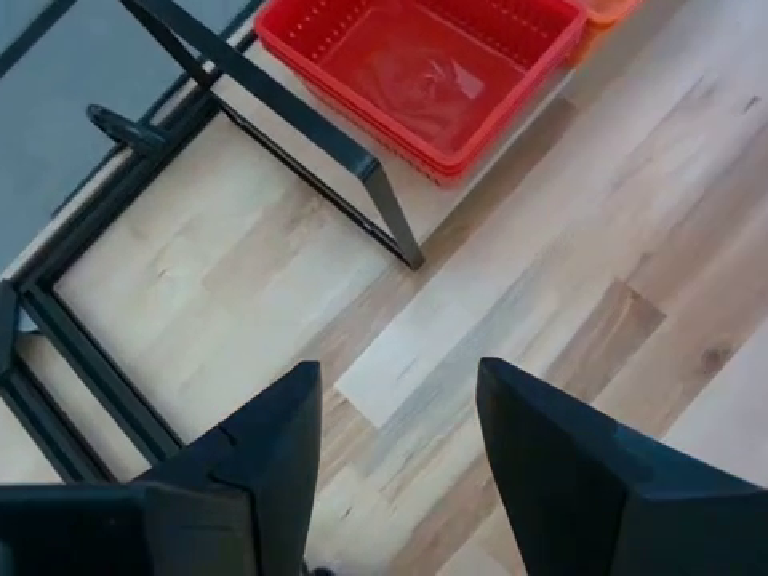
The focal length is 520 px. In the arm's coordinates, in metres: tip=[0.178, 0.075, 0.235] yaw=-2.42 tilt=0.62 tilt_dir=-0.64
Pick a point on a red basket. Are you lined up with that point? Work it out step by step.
Red basket: pixel (429, 66)
Spot straight below the gripper: (422, 414)
Gap right in the picture ≈ 0.015 m
Gap up in the picture ≈ 0.231 m
Picture right, in the arm's axes = (cos(yaw), sin(yaw)) = (cos(-2.42), sin(-2.42)) = (-0.751, -0.661)
Picture up, in the arm's axes = (-sin(yaw), cos(yaw)) = (0.661, -0.751)
Move = gap right × picture right + gap up × picture up = 0.015 × (-0.751, -0.661) + 0.231 × (0.661, -0.751) = (0.141, -0.183) m
Goal = tip + move = (0.178, 0.075) + (0.141, -0.183) = (0.319, -0.108) m
Distance to move = √(0.141² + (-0.183)²) = 0.231 m
Lined up (within 0.02 m)? 0.231 ≥ 0.02, so no
